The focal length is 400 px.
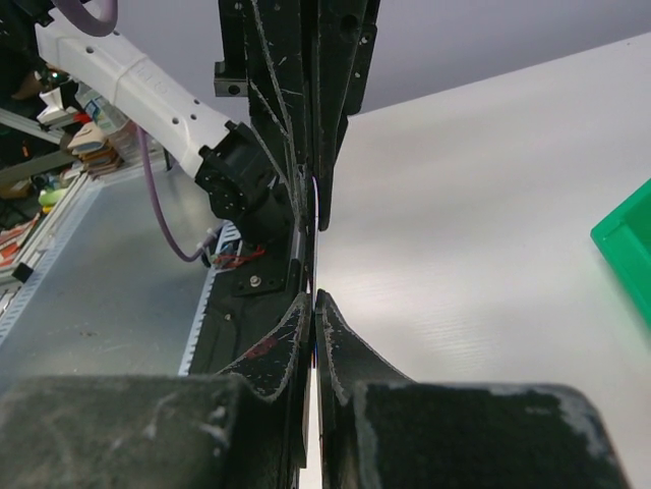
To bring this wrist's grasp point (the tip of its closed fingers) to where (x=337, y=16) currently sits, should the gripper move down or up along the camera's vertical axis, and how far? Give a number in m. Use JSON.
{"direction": "up", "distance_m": 0.108}

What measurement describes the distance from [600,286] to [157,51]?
729mm

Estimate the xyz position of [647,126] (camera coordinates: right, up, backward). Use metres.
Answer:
(0.364, 0.137, -0.446)

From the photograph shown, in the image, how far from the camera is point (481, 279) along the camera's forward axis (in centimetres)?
39.0

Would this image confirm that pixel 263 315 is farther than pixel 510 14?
No

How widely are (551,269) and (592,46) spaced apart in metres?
0.480

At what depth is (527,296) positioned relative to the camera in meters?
0.363

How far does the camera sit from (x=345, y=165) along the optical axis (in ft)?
1.946

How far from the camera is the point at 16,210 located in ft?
9.272

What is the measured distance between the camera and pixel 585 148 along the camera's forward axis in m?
0.456

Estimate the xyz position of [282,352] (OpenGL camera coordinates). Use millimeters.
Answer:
(-10, -24, -89)

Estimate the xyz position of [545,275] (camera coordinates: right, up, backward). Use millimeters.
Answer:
(206, -26, -370)

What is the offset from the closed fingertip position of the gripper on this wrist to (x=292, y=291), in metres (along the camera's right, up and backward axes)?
(-0.034, -0.031, -0.313)

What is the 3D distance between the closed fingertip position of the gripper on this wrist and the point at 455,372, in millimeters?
239

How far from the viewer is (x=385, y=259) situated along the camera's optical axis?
450 mm

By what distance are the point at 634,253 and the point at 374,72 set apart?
0.509 metres

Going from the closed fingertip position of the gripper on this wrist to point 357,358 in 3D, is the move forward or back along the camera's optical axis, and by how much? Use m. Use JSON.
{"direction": "back", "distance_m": 0.062}

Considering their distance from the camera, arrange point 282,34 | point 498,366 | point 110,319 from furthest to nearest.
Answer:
point 110,319 → point 498,366 → point 282,34

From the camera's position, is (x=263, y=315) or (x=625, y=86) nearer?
(x=263, y=315)

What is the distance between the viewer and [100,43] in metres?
0.391

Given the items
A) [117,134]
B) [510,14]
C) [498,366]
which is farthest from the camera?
[117,134]

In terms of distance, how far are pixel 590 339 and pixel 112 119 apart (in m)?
0.865

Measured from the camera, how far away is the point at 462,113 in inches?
22.77

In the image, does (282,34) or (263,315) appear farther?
(263,315)

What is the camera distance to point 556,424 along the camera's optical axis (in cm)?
3.2

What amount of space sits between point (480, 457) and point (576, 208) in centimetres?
45.3

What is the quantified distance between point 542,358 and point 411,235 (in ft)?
0.617
